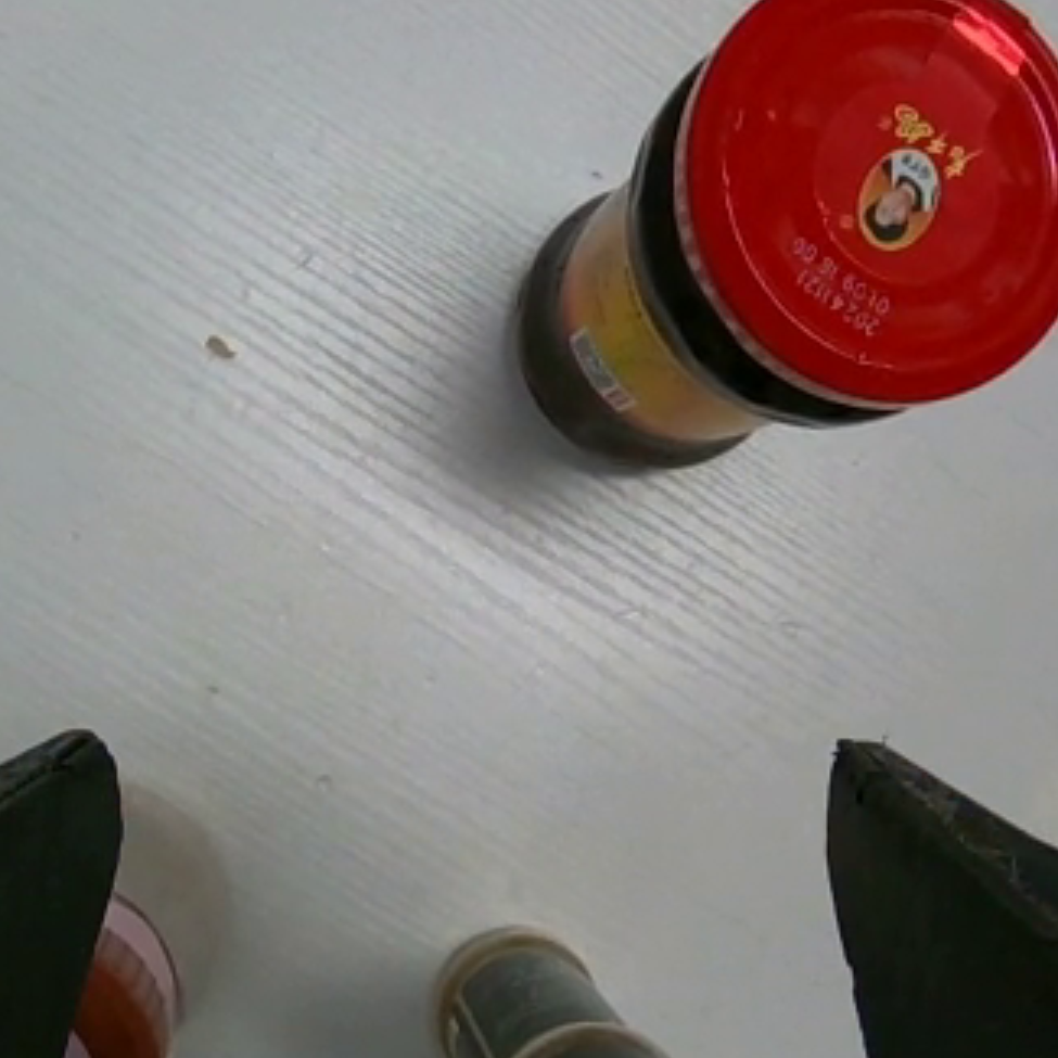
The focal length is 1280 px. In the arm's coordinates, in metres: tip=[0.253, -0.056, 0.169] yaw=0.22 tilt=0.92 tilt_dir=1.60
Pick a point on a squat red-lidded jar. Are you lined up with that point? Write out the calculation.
Squat red-lidded jar: pixel (844, 236)
Spot straight below the gripper: (329, 696)
Error right in the picture ≈ 0.060 m
Error up in the picture ≈ 0.074 m
Picture right, in the arm's axes = (cos(yaw), sin(yaw)) = (cos(0.22), sin(0.22)) = (0.976, 0.218)
Picture up, in the arm's axes = (-sin(yaw), cos(yaw)) = (-0.218, 0.976)
Move = error right · picture right + error up · picture up = 0.060 · (0.976, 0.218) + 0.074 · (-0.218, 0.976) = (0.042, 0.085) m
New position = tip + move = (0.253, -0.056) + (0.042, 0.085) = (0.295, 0.029) m
Distance to move = √(0.042² + 0.085²) = 0.095 m
Lined up (within 0.02 m)? 0.095 ≥ 0.02, so no
